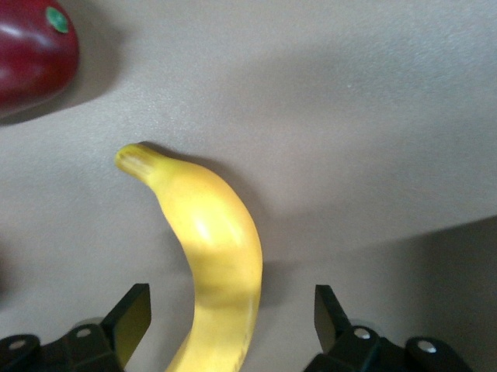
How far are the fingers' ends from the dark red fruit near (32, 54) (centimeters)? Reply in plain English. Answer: 14.6 cm in a straight line.
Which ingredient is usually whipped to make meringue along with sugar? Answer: Egg whites
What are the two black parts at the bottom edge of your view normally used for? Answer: They are used for gripping and holding objects.
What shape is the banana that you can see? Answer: Long and curved
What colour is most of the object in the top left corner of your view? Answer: It is dark red.
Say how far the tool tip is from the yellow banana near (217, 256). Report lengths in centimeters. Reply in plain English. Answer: 3.6 cm.
